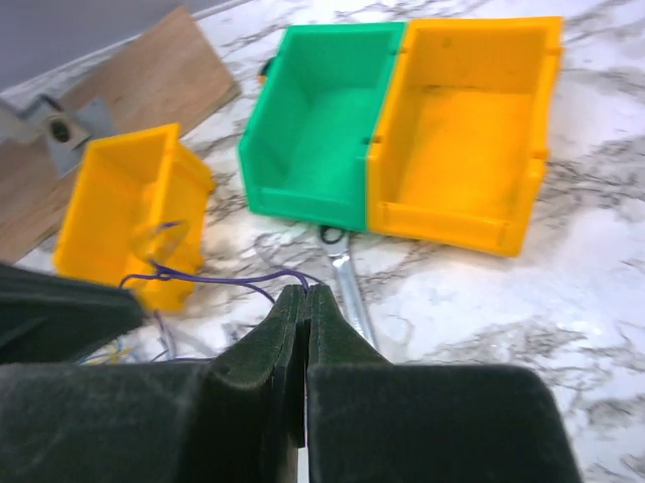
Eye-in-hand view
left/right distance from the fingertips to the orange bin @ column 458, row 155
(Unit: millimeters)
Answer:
right: 130 millimetres
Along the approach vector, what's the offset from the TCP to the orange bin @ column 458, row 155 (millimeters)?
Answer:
214 millimetres
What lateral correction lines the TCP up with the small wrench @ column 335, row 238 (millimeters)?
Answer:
right: 17 millimetres
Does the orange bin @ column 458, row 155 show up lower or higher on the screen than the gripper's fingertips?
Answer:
higher
